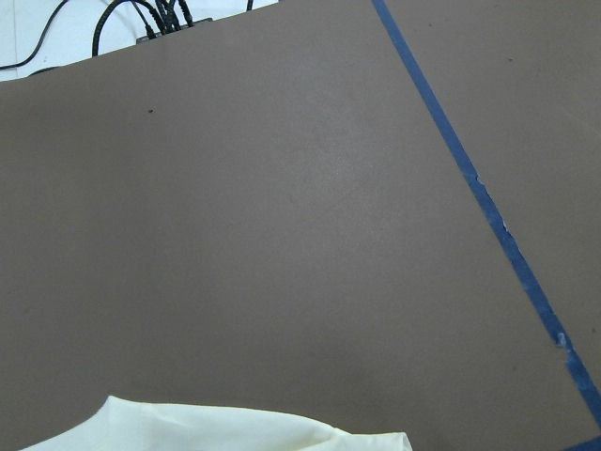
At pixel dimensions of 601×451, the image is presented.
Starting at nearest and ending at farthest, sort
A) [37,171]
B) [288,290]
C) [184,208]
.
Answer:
1. [288,290]
2. [184,208]
3. [37,171]

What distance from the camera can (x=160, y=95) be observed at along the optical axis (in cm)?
36.6

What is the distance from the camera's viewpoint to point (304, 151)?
334mm

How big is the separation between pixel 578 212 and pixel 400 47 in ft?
0.626

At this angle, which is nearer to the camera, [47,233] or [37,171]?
[47,233]

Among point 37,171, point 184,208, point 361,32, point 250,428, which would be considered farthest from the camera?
point 361,32

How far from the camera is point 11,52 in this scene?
55.6 centimetres

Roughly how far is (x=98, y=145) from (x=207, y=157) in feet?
0.303

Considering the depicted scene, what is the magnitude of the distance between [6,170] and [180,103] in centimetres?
14.8

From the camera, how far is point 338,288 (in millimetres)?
289

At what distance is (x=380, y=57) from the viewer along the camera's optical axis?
14.38 inches

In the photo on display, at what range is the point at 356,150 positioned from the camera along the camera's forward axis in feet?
1.084

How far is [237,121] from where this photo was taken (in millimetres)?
350

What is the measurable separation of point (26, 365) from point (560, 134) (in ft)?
1.333

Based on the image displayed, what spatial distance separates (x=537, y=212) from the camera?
0.299 m

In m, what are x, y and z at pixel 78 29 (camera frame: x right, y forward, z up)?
(-0.290, 0.562, 0.253)

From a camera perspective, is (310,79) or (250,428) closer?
(250,428)

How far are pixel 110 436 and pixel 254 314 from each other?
11.1 cm

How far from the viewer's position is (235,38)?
1.265ft

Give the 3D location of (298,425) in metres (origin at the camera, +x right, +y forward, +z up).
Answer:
(-0.002, 0.253, -0.117)

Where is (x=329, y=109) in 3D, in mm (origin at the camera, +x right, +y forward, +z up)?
(22, 348, 92)

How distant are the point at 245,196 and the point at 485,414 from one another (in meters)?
0.210

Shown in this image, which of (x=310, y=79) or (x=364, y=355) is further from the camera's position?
(x=310, y=79)
